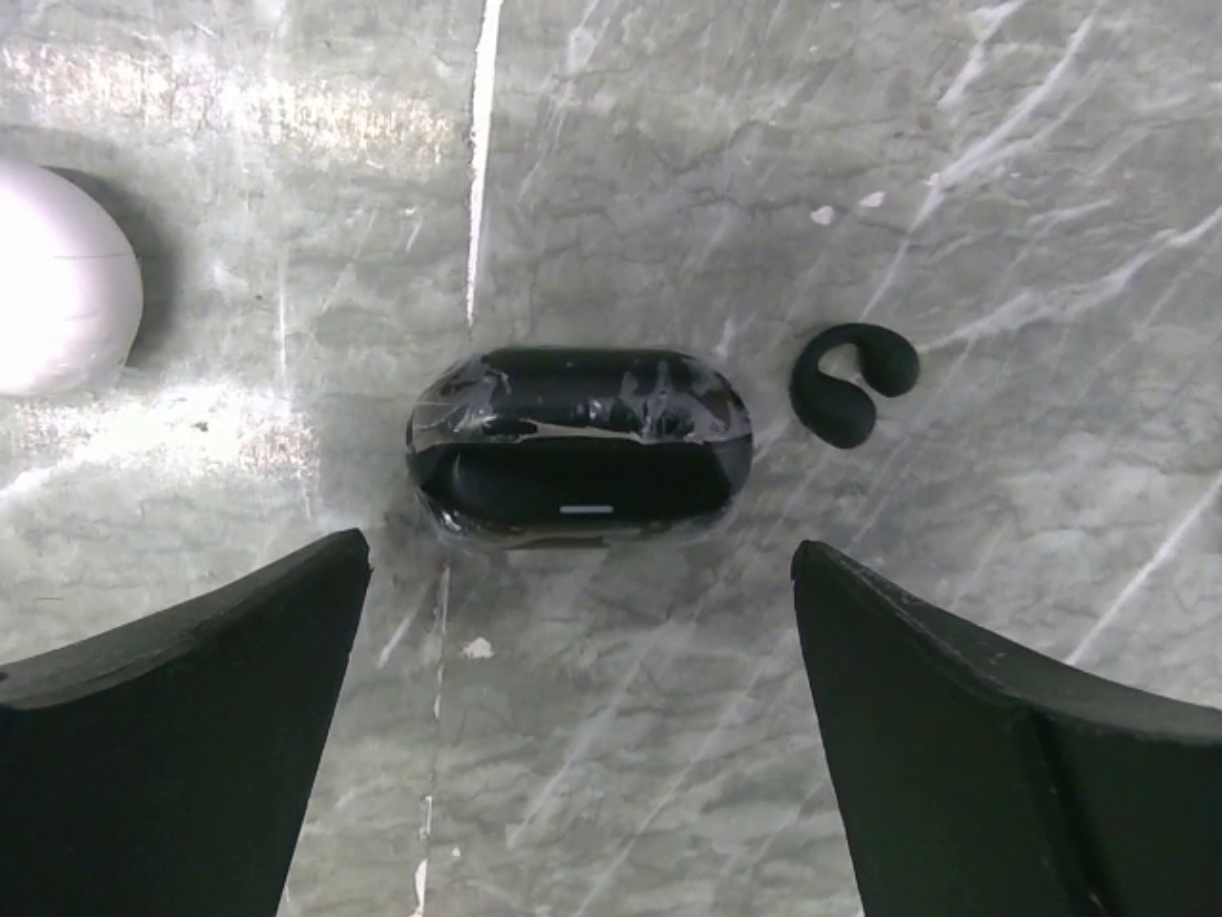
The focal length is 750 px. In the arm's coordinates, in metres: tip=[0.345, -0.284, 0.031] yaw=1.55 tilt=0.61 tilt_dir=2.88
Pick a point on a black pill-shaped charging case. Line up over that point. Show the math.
Black pill-shaped charging case: at (579, 449)
Spot straight below the gripper: (578, 552)
Gap right in the image ~ 0.000 m
Gap up in the image ~ 0.024 m
Image right, in the arm's axes = (cos(yaw), sin(yaw)) = (cos(1.55), sin(1.55)) = (0.021, 1.000)
Image up, in the arm's axes = (-sin(yaw), cos(yaw)) = (-1.000, 0.021)
Move = gap right * image right + gap up * image up = 0.000 * (0.021, 1.000) + 0.024 * (-1.000, 0.021) = (-0.024, 0.001) m
Goal = tip + move = (0.345, -0.284) + (-0.024, 0.001) = (0.321, -0.283) m
Length of the move = sqrt((-0.024)**2 + 0.001**2) = 0.024 m
Lined up before the move (within 0.02 m)? 0.024 >= 0.02, so no
